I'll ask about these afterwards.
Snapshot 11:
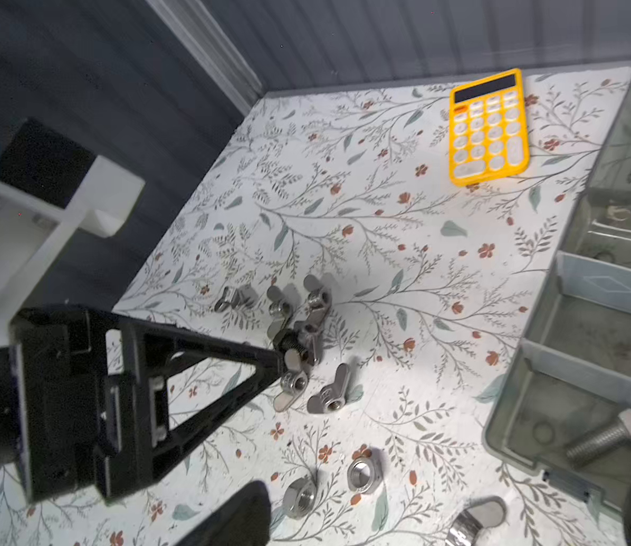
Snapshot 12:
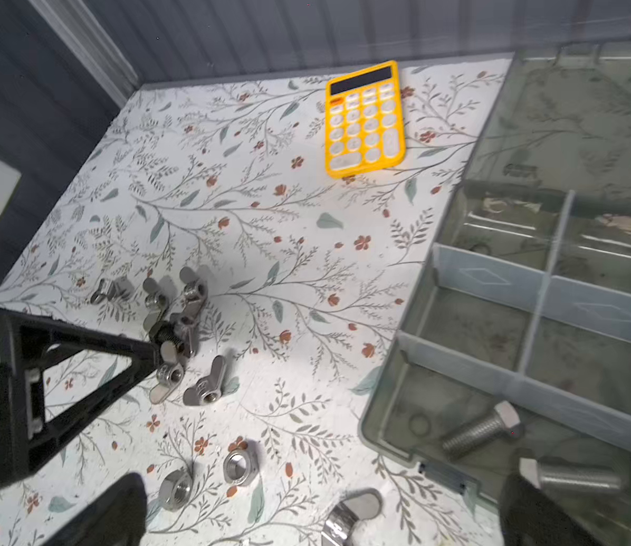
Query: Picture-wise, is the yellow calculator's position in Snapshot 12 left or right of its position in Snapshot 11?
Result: left
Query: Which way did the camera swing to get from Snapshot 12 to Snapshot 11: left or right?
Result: left
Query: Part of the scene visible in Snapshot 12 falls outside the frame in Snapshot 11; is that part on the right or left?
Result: right
